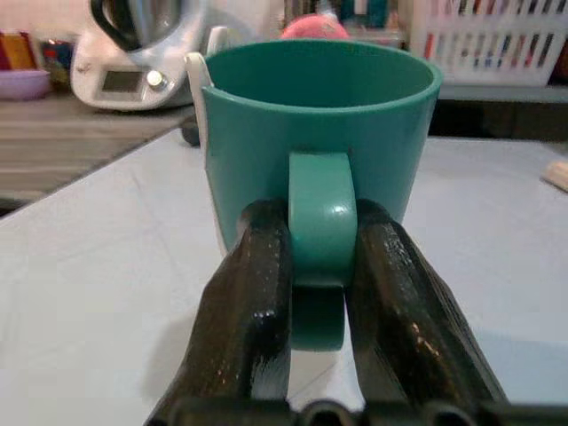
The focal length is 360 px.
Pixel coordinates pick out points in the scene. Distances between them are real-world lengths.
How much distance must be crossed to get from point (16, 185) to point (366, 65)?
1.548 feet

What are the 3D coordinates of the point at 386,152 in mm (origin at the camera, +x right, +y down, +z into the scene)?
(27, -15, 95)

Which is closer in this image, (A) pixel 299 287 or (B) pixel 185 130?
(A) pixel 299 287

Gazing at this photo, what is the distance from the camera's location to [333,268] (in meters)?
0.075

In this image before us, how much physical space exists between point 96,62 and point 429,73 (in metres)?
0.880

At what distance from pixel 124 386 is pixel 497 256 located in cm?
29.1

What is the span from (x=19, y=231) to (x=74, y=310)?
0.520 feet

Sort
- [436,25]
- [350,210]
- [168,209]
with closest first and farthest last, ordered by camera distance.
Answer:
[350,210], [168,209], [436,25]

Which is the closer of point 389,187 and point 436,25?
point 389,187

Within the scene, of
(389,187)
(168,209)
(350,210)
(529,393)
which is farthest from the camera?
(168,209)

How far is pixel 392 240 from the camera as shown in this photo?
7.1cm

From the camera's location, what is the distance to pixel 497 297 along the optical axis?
254mm

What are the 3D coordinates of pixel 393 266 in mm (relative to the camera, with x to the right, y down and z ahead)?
(20, 10, 65)

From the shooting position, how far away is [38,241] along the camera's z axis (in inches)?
12.76

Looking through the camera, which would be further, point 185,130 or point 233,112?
point 185,130

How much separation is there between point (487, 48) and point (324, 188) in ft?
2.018

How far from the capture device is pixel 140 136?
0.660 m

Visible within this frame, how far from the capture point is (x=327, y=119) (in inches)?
3.34

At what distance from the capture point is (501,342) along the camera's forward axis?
0.712 ft

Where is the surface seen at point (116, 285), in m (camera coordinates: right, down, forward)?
(-0.123, 0.057, 0.265)

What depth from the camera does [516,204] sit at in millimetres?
394

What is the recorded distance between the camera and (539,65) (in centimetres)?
55.4

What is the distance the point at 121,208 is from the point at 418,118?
0.362 m
